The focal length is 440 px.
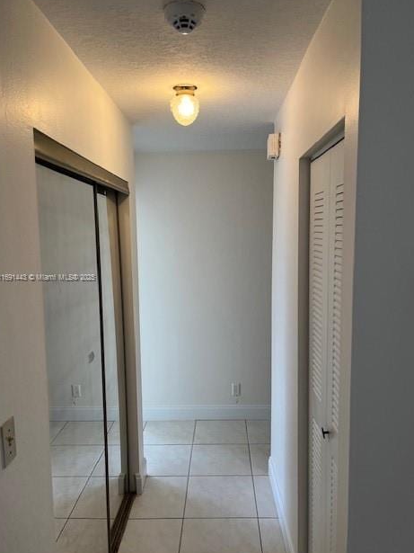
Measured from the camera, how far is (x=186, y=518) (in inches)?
106

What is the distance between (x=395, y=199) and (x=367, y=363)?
438 millimetres

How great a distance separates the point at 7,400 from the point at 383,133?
1177mm

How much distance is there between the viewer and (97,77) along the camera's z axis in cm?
196

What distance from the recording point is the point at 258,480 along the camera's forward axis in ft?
10.1

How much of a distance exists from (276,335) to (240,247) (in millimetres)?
1234

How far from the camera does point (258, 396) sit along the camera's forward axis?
4.04 m

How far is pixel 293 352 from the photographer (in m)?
2.21

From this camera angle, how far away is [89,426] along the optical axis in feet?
6.63

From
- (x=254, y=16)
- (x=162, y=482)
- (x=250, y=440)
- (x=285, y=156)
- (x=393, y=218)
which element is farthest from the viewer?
(x=250, y=440)

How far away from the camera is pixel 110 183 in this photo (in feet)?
7.39

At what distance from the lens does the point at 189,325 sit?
13.1 feet

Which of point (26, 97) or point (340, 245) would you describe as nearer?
point (26, 97)

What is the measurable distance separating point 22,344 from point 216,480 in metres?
2.34

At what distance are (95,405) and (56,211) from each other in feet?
3.26

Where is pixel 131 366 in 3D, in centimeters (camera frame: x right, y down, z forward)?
(-49, 58, 281)

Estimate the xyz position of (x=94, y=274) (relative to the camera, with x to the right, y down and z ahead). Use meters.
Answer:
(-0.56, -0.01, 2.16)

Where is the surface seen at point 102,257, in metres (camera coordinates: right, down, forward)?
(-0.56, -0.10, 2.35)

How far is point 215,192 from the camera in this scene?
12.6 ft

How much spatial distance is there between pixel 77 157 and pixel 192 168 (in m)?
2.23

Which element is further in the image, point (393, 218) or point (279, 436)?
point (279, 436)

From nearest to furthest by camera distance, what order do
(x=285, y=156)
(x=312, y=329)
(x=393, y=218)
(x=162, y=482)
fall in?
1. (x=393, y=218)
2. (x=312, y=329)
3. (x=285, y=156)
4. (x=162, y=482)

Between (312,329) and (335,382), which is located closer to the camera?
(335,382)
